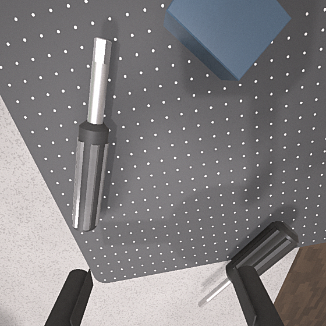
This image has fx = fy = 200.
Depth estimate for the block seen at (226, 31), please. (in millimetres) Close to 78 millimetres.
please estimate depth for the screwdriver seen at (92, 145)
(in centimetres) 10.3 centimetres from the camera.
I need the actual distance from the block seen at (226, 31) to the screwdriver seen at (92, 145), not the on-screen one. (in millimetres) 78 millimetres
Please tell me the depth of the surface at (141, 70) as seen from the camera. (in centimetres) The depth is 10.5 centimetres.
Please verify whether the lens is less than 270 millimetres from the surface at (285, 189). Yes.
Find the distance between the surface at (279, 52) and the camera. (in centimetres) 10.4 centimetres, roughly.
